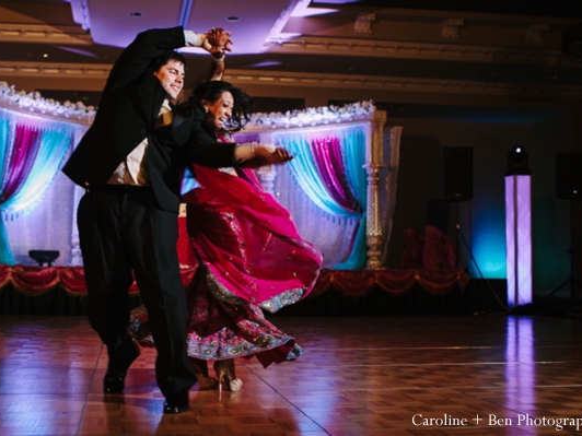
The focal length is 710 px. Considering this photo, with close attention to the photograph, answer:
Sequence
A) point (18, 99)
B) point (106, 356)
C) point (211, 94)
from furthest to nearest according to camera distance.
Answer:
1. point (18, 99)
2. point (106, 356)
3. point (211, 94)

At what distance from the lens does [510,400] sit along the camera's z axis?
252 centimetres

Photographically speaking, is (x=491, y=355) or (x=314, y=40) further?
(x=314, y=40)

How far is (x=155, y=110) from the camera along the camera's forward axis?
2337 mm

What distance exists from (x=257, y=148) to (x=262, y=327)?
0.91 metres

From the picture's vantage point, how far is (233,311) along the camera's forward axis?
9.26 feet

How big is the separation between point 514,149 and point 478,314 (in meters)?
2.11

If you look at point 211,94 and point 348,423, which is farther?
point 211,94

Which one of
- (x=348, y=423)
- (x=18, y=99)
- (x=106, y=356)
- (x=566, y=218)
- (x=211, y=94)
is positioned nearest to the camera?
(x=348, y=423)

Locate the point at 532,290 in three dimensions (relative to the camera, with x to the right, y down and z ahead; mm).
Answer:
(2876, 861, 8536)

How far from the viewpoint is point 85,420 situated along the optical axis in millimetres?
2105

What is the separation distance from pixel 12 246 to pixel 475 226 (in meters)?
6.68

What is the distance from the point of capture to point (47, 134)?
8777mm

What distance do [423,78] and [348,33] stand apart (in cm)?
170

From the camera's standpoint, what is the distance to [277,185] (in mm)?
9514

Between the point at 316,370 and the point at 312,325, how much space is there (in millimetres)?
3214

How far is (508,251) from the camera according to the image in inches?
343

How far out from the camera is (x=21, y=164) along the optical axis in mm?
8491

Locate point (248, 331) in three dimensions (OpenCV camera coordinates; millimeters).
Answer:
(-166, 449, 2800)

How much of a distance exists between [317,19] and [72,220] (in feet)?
13.1

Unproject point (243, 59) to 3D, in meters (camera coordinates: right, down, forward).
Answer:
(-0.62, -2.08, 9.29)

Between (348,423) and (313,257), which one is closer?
(348,423)

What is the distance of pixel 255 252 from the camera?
2.83 m
